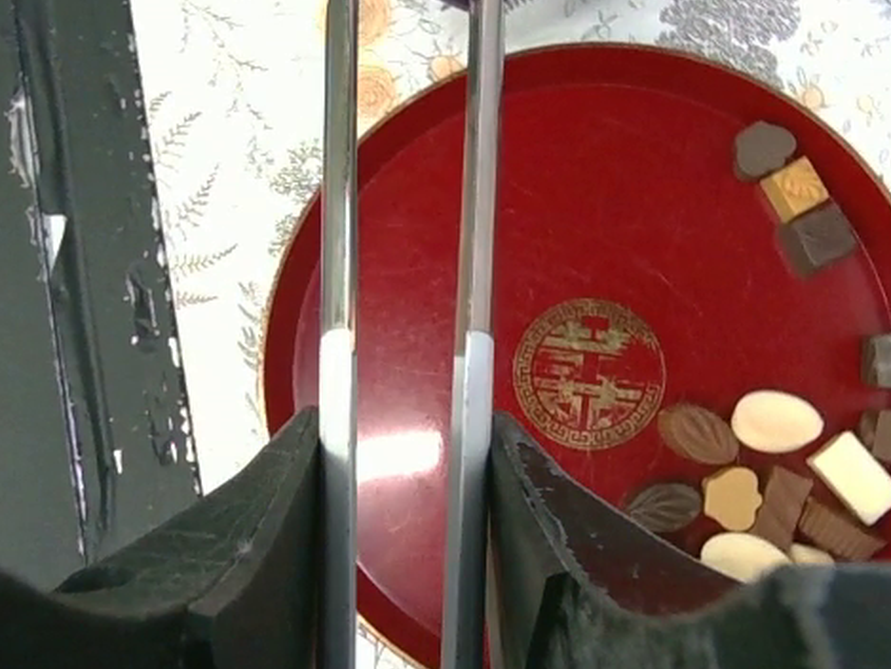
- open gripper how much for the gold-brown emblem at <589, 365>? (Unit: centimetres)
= 6.9
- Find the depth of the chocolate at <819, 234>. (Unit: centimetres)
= 36.7
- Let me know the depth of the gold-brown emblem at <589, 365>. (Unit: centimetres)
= 38.5
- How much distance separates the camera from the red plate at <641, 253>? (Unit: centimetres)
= 38.8
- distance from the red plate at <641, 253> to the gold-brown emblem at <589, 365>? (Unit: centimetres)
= 5.8
